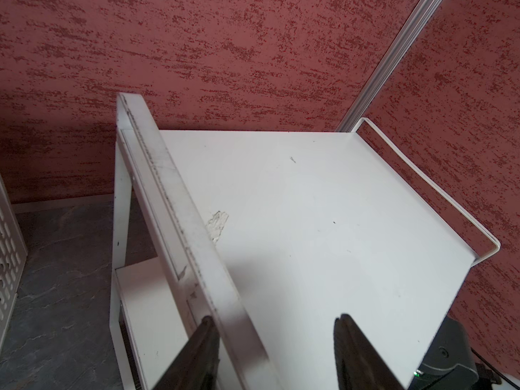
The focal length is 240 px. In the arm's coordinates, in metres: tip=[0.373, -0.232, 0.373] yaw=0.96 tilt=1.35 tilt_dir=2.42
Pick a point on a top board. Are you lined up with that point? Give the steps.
Top board: pixel (308, 219)
Where the gripper would land, going straight down: (252, 350)
Offset right in the image: about 0.035 m
Offset up in the image: about 0.084 m
Image right, in the arm's axes = (cos(yaw), sin(yaw)) = (cos(0.96), sin(0.96)) = (0.574, 0.819)
Image up, in the arm's axes = (-sin(yaw), cos(yaw)) = (-0.819, 0.574)
Move = offset right * image right + offset up * image up = 0.035 * (0.574, 0.819) + 0.084 * (-0.819, 0.574) = (-0.049, 0.077) m
New position = tip + move = (0.373, -0.232) + (-0.049, 0.077) = (0.324, -0.155) m
Distance to move = sqrt((-0.049)^2 + 0.077^2) = 0.091 m
Lined up (within 0.02 m)? 0.091 >= 0.02, so no
